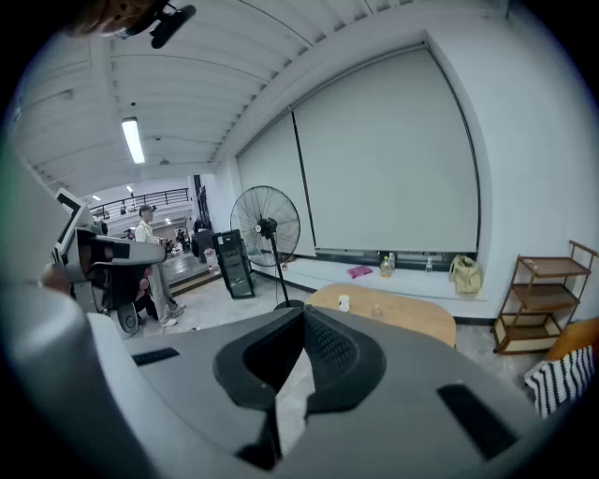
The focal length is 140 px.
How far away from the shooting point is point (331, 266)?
1.811m

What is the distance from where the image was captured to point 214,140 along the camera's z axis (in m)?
2.300

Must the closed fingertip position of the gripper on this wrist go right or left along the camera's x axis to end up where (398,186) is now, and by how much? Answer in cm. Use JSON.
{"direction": "right", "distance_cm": 85.7}

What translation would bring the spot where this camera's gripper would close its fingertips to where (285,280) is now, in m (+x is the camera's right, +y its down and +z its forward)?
(-0.263, 0.611, 2.118)

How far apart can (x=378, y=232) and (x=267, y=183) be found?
182.5cm

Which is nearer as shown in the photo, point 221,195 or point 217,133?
point 217,133

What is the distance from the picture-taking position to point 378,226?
1.296 m

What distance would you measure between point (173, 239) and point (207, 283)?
5006 millimetres

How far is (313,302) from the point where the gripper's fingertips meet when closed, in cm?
101.9

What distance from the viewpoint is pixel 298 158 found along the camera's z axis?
169.9cm

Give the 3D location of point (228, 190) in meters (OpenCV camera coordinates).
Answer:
(-1.630, -1.076, 2.837)

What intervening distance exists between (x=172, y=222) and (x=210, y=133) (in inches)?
239.16

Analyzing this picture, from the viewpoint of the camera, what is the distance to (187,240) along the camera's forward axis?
5.417 metres

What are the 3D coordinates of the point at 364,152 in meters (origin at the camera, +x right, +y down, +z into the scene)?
(0.596, -0.841, 1.181)

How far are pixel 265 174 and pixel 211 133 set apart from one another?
1.429 meters

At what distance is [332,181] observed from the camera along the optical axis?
58.54 inches

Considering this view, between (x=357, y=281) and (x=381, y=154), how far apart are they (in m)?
1.245

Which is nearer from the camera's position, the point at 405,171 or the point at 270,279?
the point at 405,171

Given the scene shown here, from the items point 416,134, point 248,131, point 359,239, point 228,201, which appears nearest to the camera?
point 416,134

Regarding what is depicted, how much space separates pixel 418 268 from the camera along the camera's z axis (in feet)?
3.929

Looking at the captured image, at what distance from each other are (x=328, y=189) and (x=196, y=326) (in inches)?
93.43

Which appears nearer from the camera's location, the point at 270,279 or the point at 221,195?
the point at 270,279

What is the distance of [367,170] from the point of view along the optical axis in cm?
122.2

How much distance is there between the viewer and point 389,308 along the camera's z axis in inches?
30.73

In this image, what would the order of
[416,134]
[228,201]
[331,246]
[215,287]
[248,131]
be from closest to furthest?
[416,134] < [331,246] < [248,131] < [215,287] < [228,201]

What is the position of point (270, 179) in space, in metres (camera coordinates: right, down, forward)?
(-0.503, -0.952, 2.123)

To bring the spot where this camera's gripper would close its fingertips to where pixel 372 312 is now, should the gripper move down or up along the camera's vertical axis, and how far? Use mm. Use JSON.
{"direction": "down", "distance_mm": 382}
